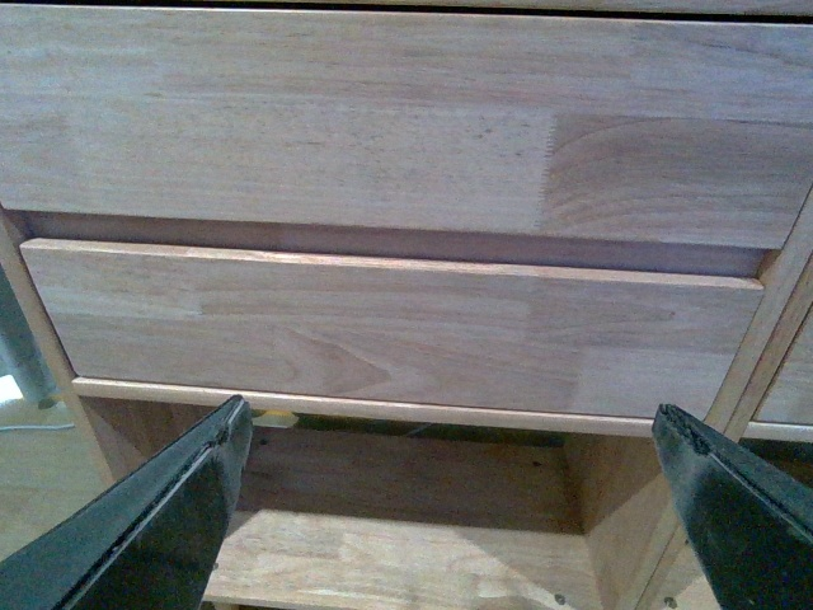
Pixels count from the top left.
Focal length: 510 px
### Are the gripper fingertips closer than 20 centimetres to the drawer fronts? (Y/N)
N

